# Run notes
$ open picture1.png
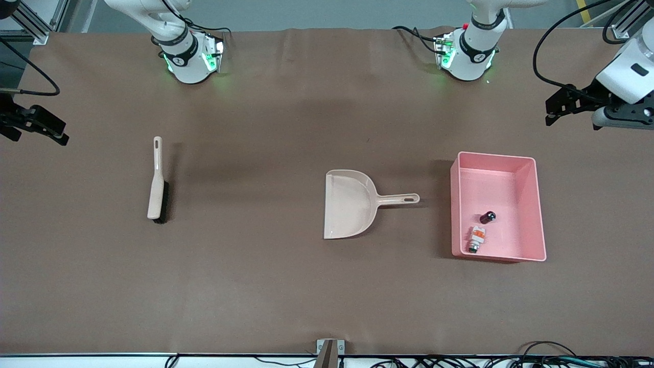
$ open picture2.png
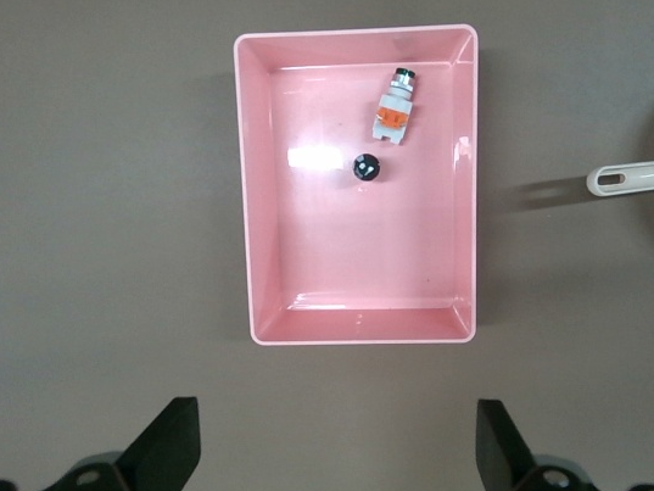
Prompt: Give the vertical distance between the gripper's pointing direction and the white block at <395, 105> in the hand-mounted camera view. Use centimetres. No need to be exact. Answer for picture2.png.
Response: 19 cm up

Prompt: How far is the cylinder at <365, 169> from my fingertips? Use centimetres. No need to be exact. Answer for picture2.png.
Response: 42 cm

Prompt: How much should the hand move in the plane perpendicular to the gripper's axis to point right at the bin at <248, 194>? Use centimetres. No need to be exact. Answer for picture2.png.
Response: 12 cm left, 9 cm up

